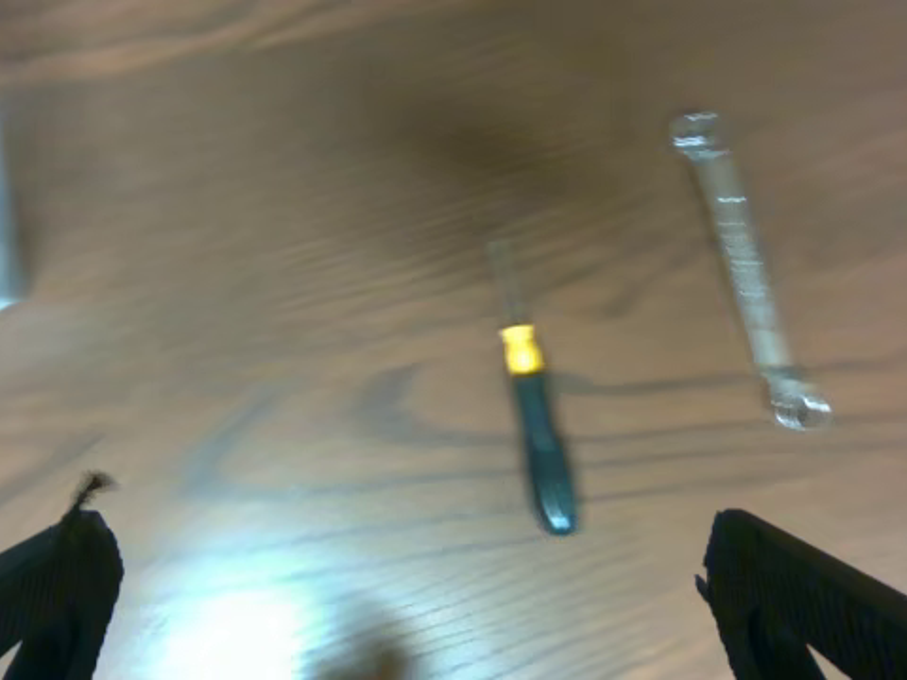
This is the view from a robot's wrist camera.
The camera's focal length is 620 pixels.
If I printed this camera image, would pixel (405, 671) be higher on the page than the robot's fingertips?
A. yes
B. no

B. no

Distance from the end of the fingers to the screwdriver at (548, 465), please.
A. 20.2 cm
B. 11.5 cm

A. 20.2 cm

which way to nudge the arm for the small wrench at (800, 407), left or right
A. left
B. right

B. right

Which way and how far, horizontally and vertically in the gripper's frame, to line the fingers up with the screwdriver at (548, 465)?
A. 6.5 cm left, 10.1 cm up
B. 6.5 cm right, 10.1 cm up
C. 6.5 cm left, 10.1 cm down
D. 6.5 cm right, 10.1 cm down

D. 6.5 cm right, 10.1 cm down

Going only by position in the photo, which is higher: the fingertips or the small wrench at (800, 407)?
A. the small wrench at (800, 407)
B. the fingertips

A. the small wrench at (800, 407)

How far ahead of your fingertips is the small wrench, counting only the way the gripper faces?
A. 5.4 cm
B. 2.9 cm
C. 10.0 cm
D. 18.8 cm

D. 18.8 cm

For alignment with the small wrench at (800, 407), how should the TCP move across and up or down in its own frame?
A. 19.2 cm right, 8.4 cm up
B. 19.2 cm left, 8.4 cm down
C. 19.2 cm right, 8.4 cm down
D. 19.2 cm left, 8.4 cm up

C. 19.2 cm right, 8.4 cm down

